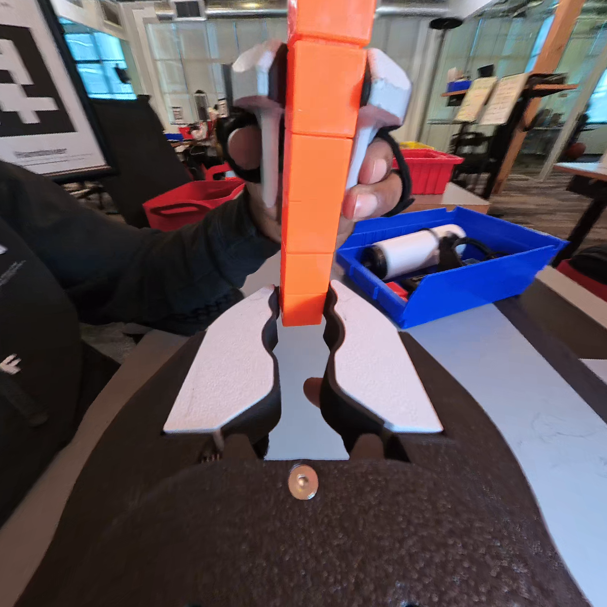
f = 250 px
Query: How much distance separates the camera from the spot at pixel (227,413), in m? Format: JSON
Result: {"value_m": 0.066}
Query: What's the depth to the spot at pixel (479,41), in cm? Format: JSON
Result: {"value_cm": 466.8}
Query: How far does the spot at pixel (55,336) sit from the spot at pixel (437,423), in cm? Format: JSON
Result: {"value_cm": 36.7}
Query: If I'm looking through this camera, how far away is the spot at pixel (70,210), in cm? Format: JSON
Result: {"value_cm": 30.5}
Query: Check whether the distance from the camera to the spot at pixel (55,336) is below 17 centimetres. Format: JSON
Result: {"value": false}
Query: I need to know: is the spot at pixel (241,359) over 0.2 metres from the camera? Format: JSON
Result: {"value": false}
